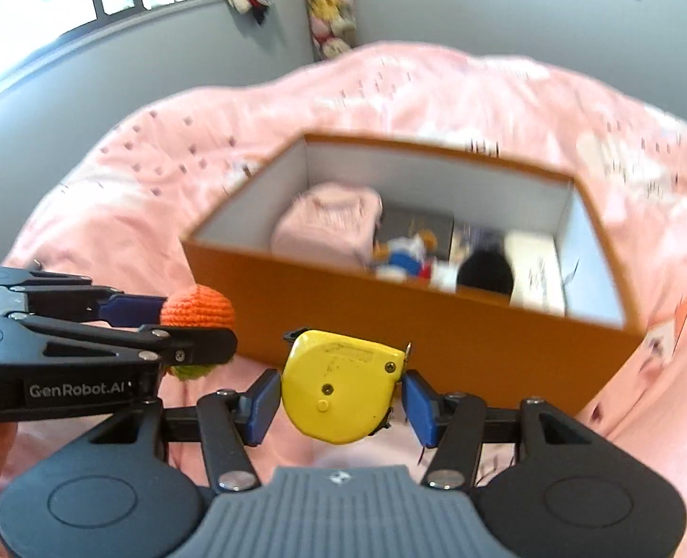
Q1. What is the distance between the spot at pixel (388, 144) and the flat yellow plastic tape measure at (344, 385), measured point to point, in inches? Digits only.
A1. 10.9

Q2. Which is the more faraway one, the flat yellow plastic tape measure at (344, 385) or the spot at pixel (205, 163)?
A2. spot at pixel (205, 163)

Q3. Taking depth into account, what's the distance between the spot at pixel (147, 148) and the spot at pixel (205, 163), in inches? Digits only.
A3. 4.9

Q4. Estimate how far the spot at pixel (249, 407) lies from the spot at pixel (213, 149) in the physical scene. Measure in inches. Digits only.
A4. 18.5

